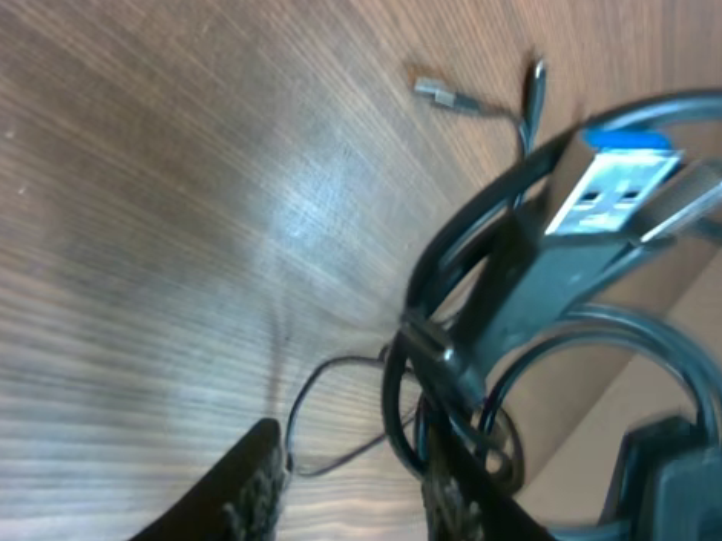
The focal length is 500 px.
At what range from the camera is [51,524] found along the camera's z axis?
19.6cm

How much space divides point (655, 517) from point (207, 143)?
15.5cm

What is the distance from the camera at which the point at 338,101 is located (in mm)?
177

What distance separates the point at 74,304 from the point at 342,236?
10.5 centimetres

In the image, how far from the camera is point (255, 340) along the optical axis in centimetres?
21.6

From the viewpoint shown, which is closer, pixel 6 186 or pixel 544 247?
pixel 544 247

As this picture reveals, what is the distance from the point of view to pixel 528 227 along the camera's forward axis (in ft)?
0.301

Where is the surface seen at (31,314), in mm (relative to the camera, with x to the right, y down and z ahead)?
(-99, 13, 148)

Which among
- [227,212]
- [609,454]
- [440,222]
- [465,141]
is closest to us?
[227,212]

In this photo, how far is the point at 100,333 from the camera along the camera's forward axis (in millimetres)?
166

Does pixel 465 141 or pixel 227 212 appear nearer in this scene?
pixel 227 212

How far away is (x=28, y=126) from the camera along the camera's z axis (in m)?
0.123

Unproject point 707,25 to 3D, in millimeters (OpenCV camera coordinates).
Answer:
(234, -166, 334)

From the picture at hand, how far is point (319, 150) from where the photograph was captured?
184 millimetres

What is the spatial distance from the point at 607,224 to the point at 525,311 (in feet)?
0.076

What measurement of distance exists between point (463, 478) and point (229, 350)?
0.155 metres

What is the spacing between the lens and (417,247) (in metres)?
0.256

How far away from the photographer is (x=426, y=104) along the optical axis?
0.677 ft

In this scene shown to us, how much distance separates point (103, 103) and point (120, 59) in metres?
0.012

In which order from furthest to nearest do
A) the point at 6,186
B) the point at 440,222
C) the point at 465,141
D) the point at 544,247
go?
the point at 440,222
the point at 465,141
the point at 6,186
the point at 544,247

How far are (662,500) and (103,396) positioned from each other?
0.176 meters

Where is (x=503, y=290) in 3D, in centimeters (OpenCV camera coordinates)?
(2.8, 0.4, 9.8)
